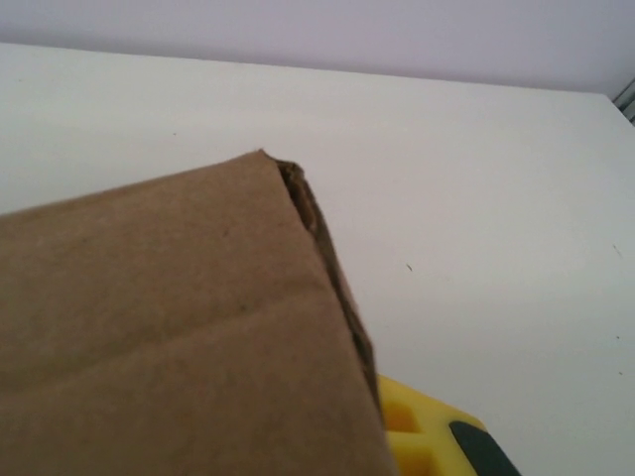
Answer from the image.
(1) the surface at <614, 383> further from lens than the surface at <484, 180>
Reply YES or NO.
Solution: NO
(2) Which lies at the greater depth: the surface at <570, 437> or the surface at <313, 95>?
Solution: surface at <313, 95>
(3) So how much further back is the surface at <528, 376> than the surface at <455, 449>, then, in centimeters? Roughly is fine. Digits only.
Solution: 19
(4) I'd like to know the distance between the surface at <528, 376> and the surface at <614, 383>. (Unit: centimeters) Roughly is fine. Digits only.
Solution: 6
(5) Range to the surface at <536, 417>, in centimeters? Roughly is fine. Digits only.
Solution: 23
